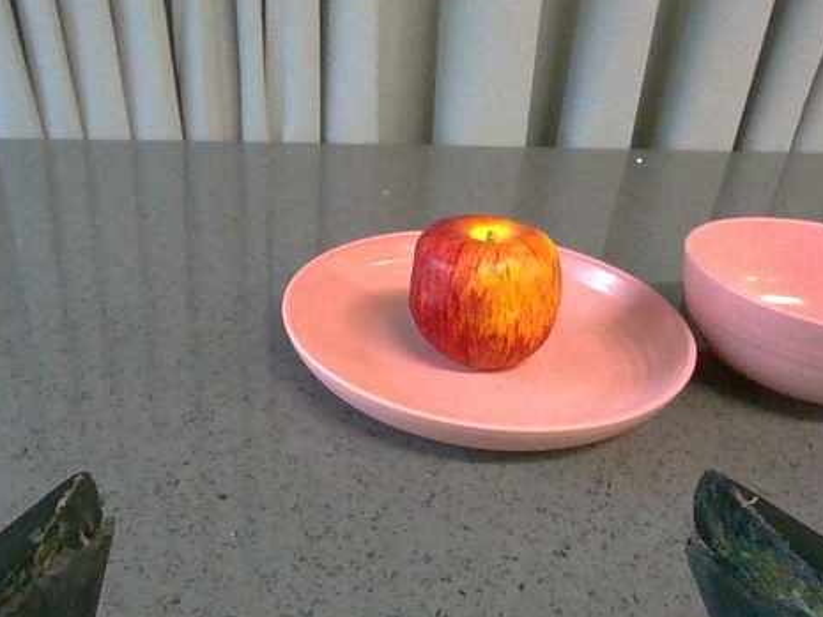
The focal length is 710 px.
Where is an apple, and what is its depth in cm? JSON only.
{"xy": [482, 290], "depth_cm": 29.3}
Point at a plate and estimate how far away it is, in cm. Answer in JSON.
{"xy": [358, 343], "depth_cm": 35.1}
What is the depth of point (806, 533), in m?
0.08
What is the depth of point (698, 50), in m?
0.68
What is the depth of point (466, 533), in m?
0.25
